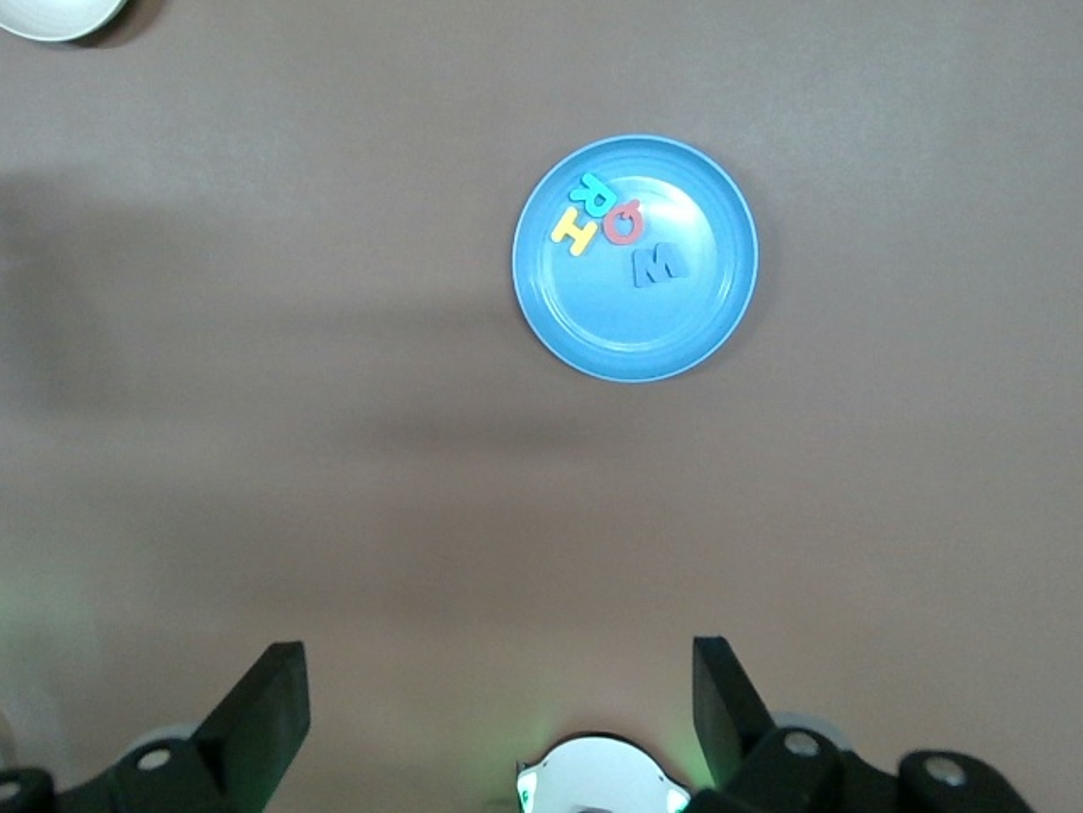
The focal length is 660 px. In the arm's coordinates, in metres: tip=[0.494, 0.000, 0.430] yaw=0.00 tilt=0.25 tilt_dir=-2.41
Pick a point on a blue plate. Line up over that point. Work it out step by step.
Blue plate: at (694, 331)
Going straight down, the gripper lands at: (619, 341)
Gap right in the image ≈ 0.063 m
Gap up in the image ≈ 0.011 m
Image right, in the arm's axes = (cos(yaw), sin(yaw)) = (cos(0.00), sin(0.00)) = (1.000, 0.000)
Image up, in the arm's axes = (-sin(yaw), cos(yaw)) = (0.000, 1.000)
Move = gap right × image right + gap up × image up = 0.063 × (1.000, 0.000) + 0.011 × (0.000, 1.000) = (0.063, 0.011) m
Goal = tip + move = (0.494, 0.000) + (0.063, 0.011) = (0.557, 0.011) m
Length of the move = √(0.063² + 0.011²) = 0.064 m
Already lined up (within 0.02 m)? 0.064 ≥ 0.02, so no
